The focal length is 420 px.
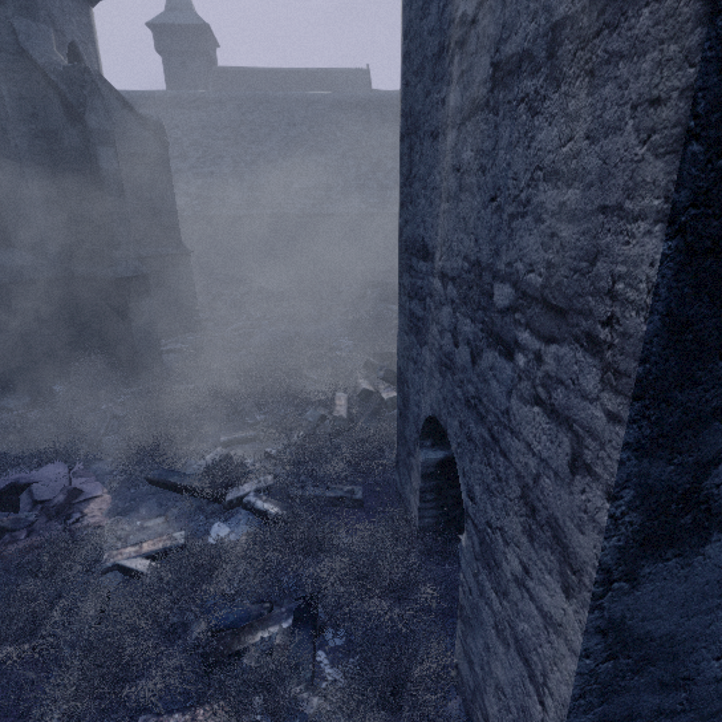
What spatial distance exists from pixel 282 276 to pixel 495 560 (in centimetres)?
1805

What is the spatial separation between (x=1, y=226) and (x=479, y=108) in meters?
8.67

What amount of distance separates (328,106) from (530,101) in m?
25.5

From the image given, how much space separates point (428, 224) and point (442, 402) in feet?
4.49

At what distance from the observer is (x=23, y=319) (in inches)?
291

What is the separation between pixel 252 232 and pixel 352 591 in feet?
61.3

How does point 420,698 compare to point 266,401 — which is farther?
point 266,401

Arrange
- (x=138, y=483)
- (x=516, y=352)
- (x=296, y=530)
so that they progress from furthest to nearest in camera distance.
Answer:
1. (x=138, y=483)
2. (x=296, y=530)
3. (x=516, y=352)

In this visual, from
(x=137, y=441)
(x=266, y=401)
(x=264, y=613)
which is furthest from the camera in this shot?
(x=266, y=401)

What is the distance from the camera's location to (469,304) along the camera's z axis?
251cm

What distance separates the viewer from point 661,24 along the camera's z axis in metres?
1.06

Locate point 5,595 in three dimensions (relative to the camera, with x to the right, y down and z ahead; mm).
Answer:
(-2967, 1954, 3632)

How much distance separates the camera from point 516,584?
2.11 metres

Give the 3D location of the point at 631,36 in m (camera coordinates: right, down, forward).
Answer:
(0.75, -0.91, 1.16)

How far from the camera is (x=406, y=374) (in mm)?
4365

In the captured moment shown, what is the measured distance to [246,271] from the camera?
67.5 ft

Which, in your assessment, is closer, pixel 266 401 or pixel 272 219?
pixel 266 401

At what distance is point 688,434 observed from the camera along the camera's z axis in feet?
4.35

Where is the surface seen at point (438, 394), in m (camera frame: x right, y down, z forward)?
(0.60, 0.26, 3.26)

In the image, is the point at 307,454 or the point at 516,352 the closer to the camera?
the point at 516,352

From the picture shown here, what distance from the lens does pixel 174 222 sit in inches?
424

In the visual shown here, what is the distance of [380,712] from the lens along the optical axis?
114 inches

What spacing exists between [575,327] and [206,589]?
410 cm
